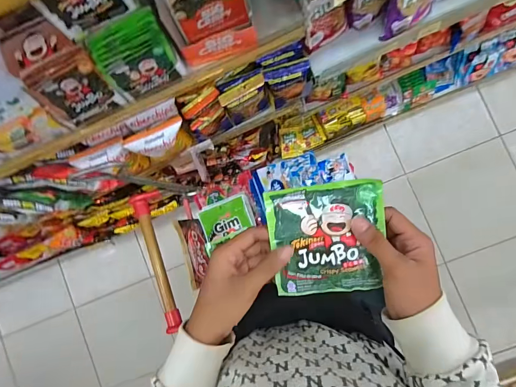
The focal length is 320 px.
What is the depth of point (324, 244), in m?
0.34
